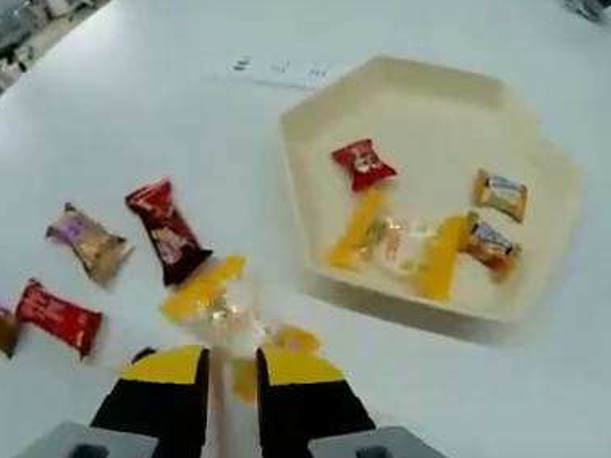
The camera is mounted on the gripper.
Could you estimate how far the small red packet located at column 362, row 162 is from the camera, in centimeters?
21.6 cm
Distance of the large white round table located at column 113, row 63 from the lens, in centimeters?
37.1 cm
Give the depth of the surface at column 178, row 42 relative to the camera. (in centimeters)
37.3 cm
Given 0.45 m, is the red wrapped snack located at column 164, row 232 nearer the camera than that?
Yep
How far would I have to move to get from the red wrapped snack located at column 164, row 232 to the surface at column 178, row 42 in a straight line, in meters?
0.302 m
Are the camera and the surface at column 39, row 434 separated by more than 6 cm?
Yep
